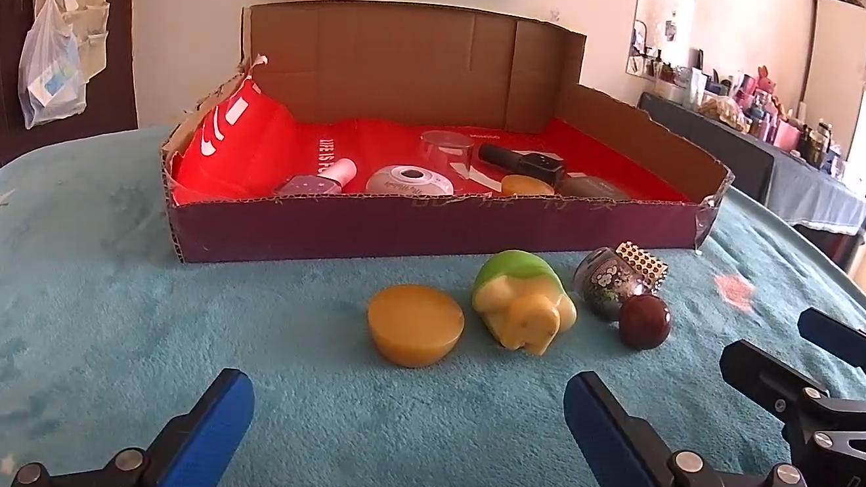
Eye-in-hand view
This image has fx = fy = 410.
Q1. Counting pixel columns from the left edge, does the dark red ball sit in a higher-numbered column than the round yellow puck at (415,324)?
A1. yes

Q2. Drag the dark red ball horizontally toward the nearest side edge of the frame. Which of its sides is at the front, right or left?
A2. right

